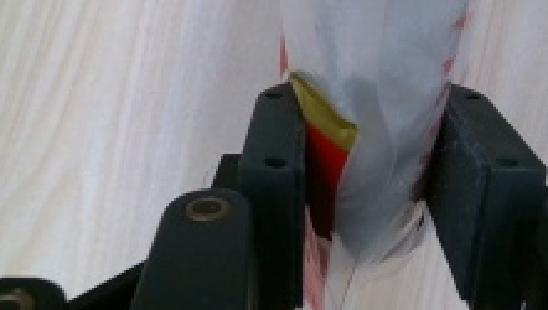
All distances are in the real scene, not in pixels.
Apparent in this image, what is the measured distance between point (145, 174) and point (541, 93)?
16.8cm

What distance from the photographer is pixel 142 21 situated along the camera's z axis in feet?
0.802

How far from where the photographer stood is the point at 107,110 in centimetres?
24.4

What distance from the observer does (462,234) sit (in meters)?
0.084

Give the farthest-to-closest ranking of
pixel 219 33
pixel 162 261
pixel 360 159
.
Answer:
pixel 219 33, pixel 360 159, pixel 162 261

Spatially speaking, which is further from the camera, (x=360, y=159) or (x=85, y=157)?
(x=85, y=157)

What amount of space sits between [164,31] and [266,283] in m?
0.179

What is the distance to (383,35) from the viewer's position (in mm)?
76

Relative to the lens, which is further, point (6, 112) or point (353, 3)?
point (6, 112)

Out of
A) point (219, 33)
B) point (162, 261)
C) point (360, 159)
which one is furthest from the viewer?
point (219, 33)

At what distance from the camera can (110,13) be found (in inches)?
9.76

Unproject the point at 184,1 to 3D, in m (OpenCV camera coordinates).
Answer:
(-0.039, -0.068, 0.241)

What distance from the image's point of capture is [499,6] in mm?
212

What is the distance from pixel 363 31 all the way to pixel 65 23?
0.687ft

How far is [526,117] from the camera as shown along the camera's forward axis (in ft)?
0.675

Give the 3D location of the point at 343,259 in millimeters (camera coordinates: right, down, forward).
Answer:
(14, 21, 109)

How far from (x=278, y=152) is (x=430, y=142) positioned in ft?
0.092

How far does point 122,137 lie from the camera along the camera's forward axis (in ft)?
0.792

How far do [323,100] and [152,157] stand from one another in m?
0.158

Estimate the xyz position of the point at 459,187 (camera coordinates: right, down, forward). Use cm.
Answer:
(3.1, 0.5, 8.6)

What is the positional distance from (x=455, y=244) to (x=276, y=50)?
157 millimetres

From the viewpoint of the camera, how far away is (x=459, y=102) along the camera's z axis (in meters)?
0.099

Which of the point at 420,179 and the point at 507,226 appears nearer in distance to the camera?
the point at 507,226
